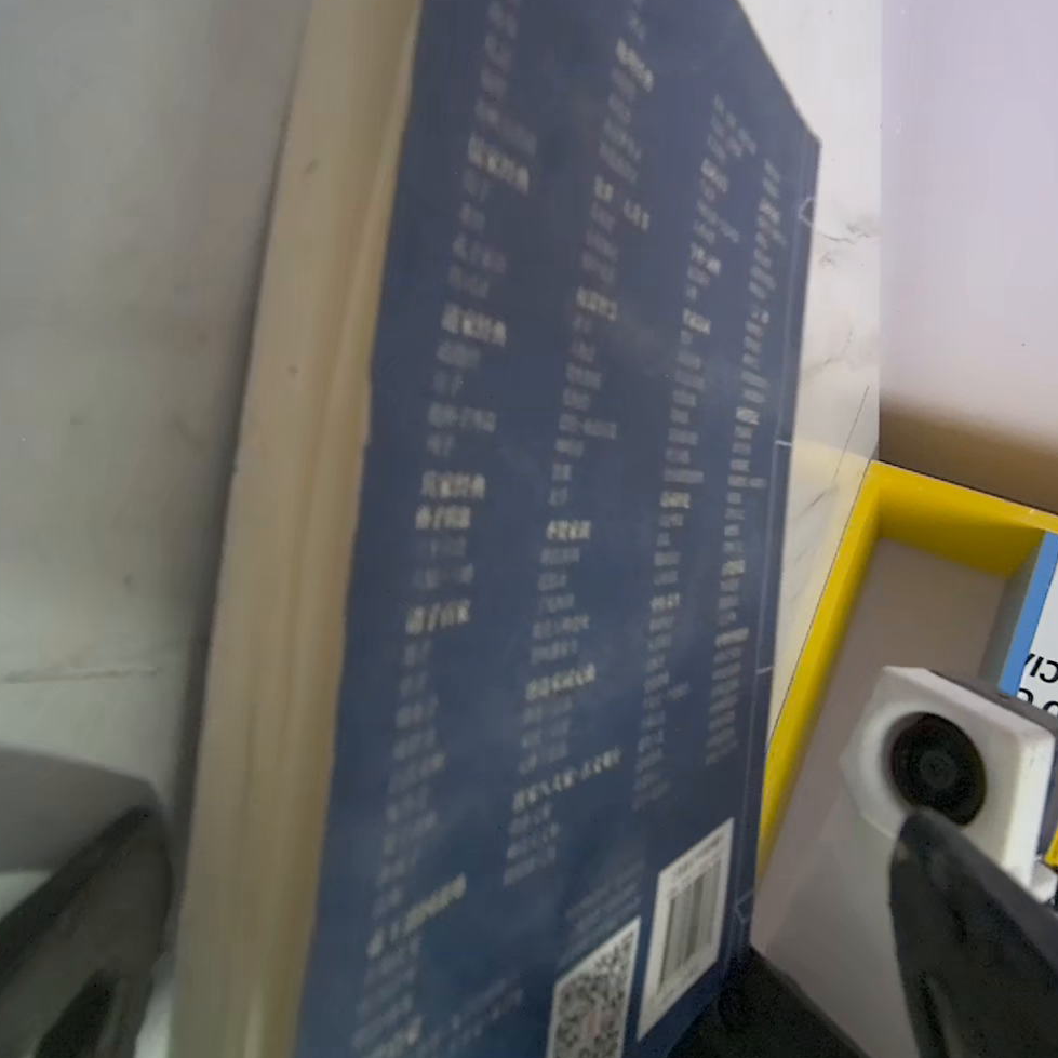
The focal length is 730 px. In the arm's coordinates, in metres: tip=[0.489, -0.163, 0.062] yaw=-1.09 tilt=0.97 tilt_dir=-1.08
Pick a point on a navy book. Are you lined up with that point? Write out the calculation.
Navy book: pixel (536, 889)
Going straight down, the gripper lands at: (448, 808)
Error right in the image ~ 0.014 m
Error up in the image ~ -0.028 m
Image right, in the arm's axes = (cos(yaw), sin(yaw)) = (cos(-1.09), sin(-1.09)) = (0.462, -0.887)
Image up, in the arm's axes = (-sin(yaw), cos(yaw)) = (0.887, 0.462)
Move = error right * image right + error up * image up = 0.014 * (0.462, -0.887) + (-0.028) * (0.887, 0.462) = (-0.018, -0.025) m
Goal = tip + move = (0.489, -0.163) + (-0.018, -0.025) = (0.471, -0.188) m
Distance to move = sqrt((-0.018)**2 + (-0.025)**2) = 0.031 m
Lined up (within 0.02 m)? 0.031 >= 0.02, so no
